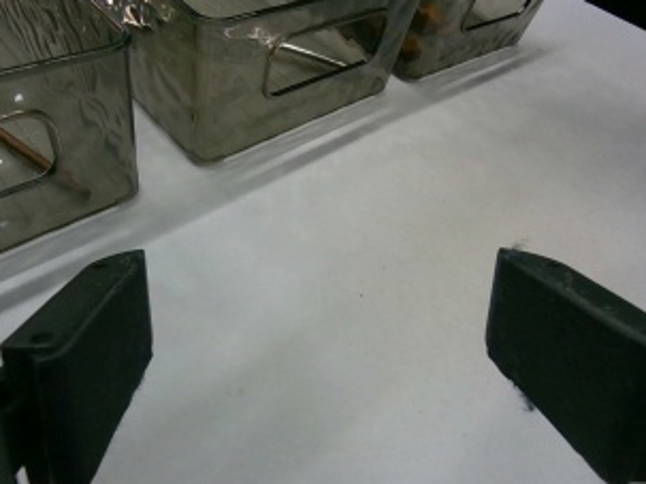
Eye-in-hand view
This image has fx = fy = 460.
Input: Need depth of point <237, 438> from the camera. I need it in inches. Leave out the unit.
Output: 6.1
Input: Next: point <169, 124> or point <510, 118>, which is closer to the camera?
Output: point <169, 124>
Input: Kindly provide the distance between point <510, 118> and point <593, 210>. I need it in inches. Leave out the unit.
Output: 3.3
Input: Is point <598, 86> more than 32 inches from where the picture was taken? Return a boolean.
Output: false
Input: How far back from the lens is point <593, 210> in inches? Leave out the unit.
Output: 11.1
